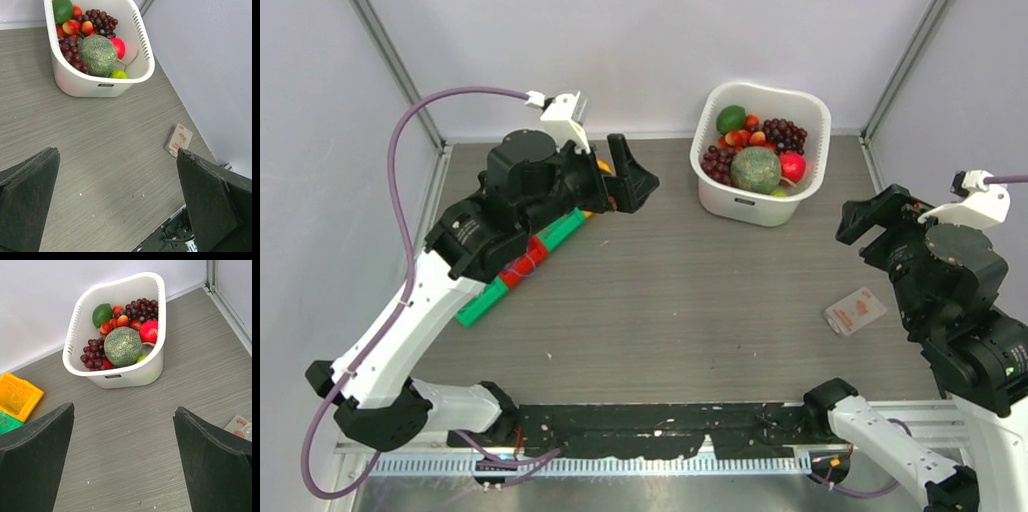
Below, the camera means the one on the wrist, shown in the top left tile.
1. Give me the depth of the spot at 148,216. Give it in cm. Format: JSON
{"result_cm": 58.0}
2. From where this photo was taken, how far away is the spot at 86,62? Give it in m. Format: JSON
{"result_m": 0.569}
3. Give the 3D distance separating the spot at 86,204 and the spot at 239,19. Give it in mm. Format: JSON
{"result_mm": 688}
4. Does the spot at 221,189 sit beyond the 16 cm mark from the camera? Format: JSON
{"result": false}
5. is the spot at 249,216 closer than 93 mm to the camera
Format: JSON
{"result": true}
